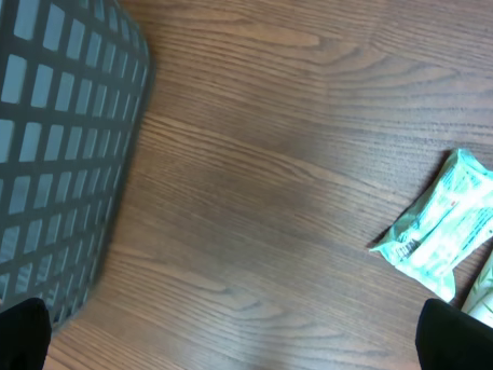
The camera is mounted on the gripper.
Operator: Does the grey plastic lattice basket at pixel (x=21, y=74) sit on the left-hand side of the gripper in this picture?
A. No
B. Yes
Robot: B
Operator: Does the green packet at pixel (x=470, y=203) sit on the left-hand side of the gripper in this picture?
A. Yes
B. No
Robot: B
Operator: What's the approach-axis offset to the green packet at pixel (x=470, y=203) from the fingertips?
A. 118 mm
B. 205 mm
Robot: B
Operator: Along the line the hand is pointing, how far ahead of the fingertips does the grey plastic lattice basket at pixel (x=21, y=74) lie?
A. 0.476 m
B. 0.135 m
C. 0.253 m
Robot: B
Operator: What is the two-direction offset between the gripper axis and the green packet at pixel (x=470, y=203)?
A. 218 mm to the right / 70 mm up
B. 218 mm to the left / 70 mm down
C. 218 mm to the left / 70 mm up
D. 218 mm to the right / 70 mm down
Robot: D
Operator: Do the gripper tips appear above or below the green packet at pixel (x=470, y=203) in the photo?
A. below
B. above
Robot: A
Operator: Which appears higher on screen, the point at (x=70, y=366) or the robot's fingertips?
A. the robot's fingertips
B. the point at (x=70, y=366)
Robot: A
